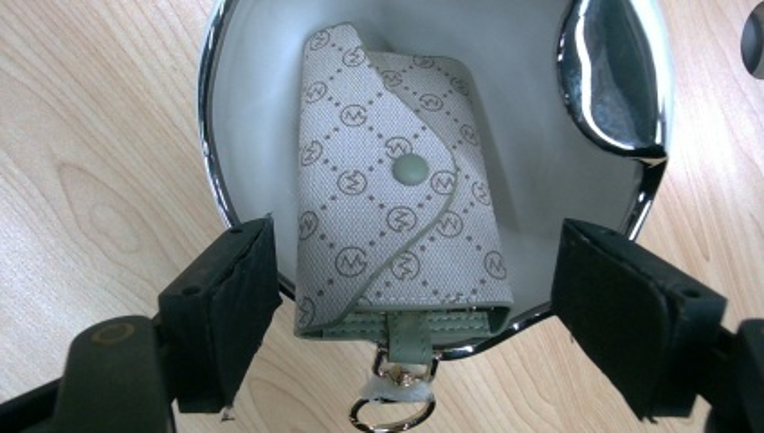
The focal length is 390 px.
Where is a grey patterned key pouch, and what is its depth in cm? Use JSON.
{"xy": [404, 285], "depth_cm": 10.7}
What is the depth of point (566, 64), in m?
0.083
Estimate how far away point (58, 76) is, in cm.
15.2
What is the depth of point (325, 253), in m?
0.106
